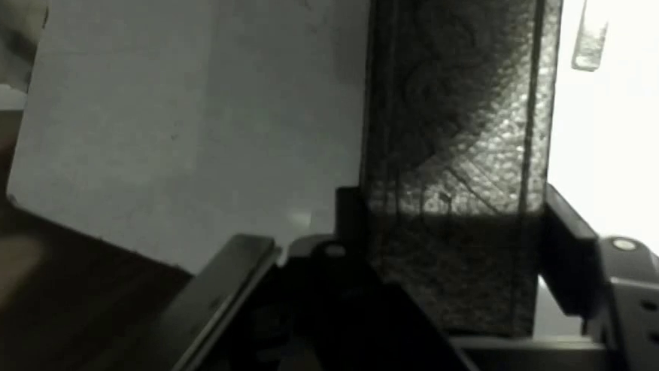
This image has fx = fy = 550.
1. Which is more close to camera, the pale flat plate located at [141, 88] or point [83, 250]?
the pale flat plate located at [141, 88]
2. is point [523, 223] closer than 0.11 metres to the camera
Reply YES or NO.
NO
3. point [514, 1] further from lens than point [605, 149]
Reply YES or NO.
NO
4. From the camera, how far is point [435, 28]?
0.145 metres
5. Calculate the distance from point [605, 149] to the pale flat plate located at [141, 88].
0.188 metres
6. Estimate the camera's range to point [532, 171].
0.146 metres
